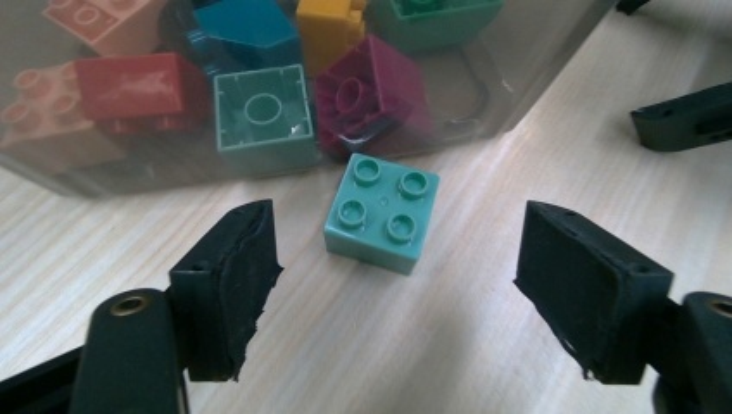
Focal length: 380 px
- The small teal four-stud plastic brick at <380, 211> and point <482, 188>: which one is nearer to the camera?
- the small teal four-stud plastic brick at <380, 211>
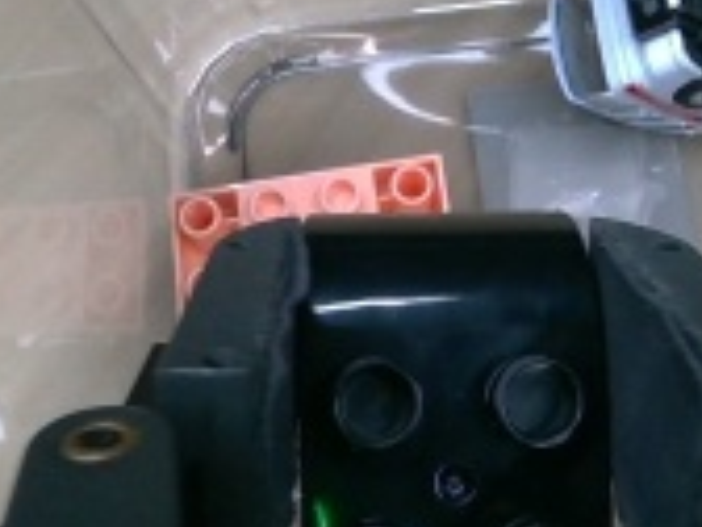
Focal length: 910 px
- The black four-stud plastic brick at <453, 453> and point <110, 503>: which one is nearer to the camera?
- point <110, 503>
